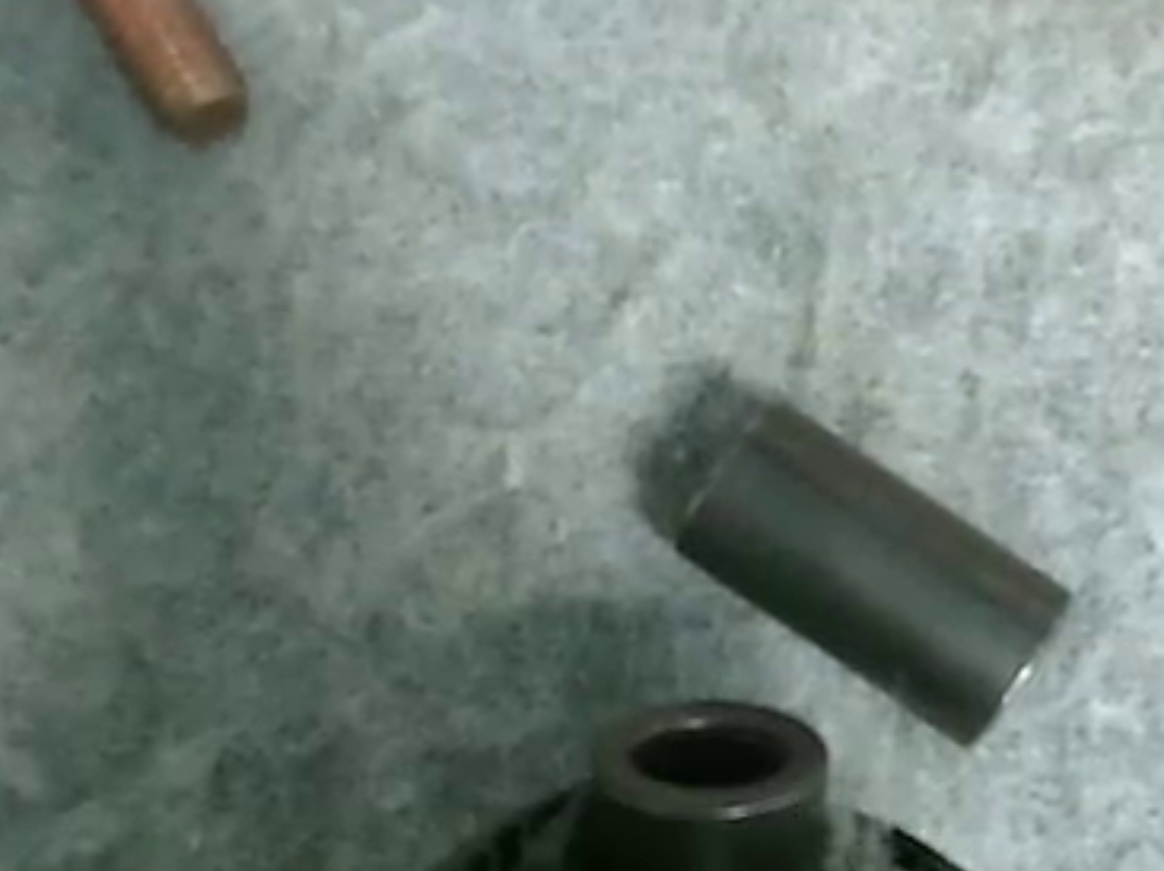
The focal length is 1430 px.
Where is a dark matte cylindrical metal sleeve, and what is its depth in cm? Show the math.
Position in the image: (828, 541)
Edge pixels: (715, 467), (1025, 674)
Apparent size = √((1025 - 715)² + (674 - 467)²) = 373 px
Actual size ≈ 3.3 cm
Distance from the camera = focal length × actual size / apparent size = 1430 × 3.3 / 373 = 12.7 cm
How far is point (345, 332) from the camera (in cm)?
14.1
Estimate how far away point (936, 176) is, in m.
0.15
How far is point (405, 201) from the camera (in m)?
0.14
